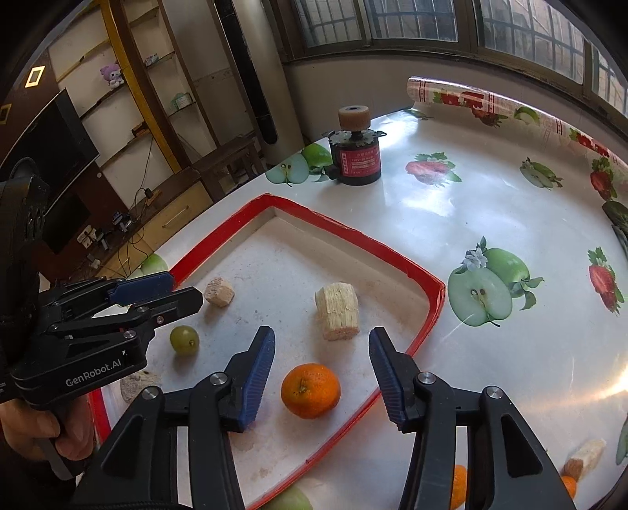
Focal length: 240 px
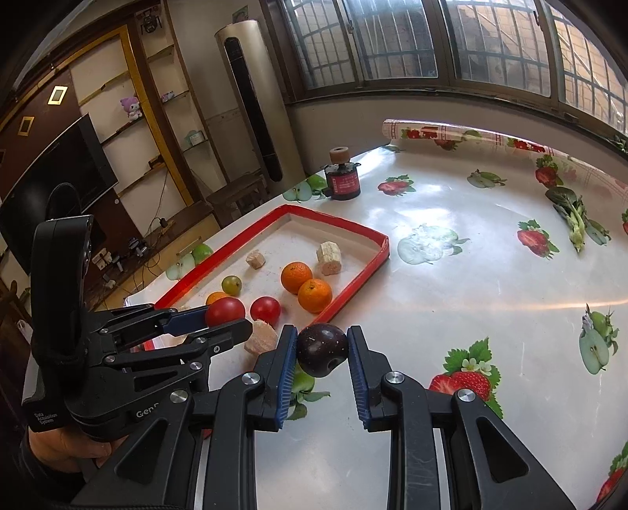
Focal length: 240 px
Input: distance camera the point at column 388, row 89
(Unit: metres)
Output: approx. 1.153m
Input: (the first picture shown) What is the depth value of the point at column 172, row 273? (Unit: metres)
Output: approx. 0.209m
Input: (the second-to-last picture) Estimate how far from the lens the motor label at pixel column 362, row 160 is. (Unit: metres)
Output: approx. 0.248m
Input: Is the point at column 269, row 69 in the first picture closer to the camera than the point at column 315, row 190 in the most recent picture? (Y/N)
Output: N
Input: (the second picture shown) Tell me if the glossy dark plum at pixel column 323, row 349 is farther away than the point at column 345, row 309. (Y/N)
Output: N
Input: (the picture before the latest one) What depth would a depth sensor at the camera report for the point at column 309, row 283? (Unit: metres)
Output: approx. 0.201m
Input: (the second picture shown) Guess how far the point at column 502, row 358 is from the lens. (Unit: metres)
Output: approx. 0.164m
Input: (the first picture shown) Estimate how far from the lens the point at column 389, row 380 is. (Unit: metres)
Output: approx. 0.084m
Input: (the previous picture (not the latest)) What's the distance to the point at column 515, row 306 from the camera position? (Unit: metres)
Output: approx. 0.147m
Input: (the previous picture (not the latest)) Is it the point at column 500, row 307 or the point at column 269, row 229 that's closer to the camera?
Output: the point at column 500, row 307
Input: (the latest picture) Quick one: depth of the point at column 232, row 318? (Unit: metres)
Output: approx. 0.175m
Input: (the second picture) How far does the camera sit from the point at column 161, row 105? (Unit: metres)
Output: approx. 1.252m
